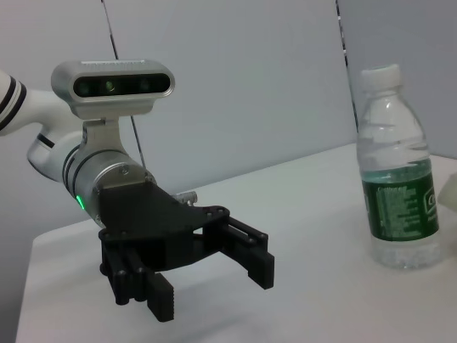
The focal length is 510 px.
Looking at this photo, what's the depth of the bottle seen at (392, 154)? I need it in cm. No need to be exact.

43

